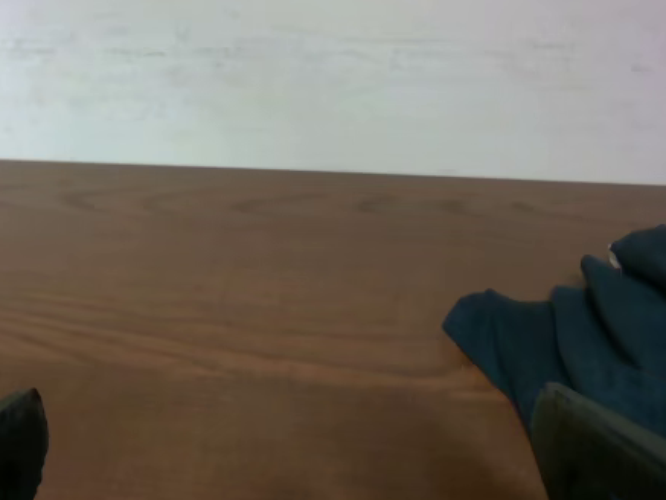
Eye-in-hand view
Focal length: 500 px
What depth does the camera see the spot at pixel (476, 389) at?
325 mm.
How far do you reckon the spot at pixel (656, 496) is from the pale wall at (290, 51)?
534 mm.
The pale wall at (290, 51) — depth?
533 mm.
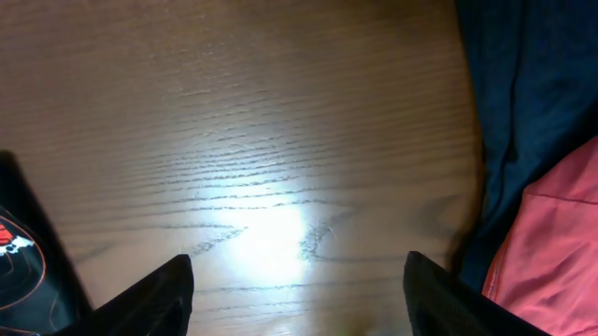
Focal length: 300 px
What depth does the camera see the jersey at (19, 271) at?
228 mm.
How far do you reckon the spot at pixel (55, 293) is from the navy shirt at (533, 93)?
364 mm.
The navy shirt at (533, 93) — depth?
177 mm.
